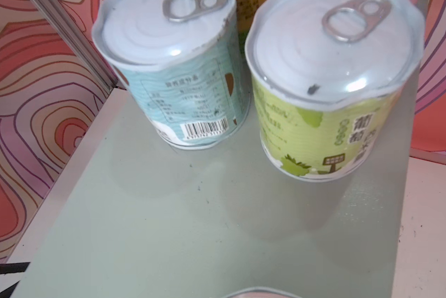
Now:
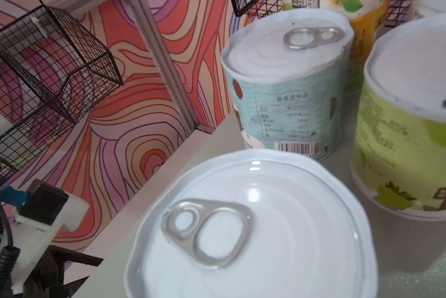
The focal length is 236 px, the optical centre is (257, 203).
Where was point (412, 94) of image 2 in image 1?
[287, 78]
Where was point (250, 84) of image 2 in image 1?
[131, 71]
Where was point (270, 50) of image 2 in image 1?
[149, 23]
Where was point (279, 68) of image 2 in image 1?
[161, 49]
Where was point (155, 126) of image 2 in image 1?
[61, 90]
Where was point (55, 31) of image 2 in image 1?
out of view
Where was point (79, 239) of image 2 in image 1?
[4, 238]
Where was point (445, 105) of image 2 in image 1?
[309, 92]
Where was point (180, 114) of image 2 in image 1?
[90, 70]
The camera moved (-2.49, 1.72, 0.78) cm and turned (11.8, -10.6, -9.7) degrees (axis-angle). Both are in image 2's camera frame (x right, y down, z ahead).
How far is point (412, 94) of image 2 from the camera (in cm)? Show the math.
Same point in image 1: (287, 78)
Lens distortion: small, but non-square pixels can throw off triangulation
Depth ≈ 9.5 cm
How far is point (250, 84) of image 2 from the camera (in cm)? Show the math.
Same point in image 1: (131, 71)
Lens distortion: small, but non-square pixels can throw off triangulation
Depth ≈ 12.3 cm
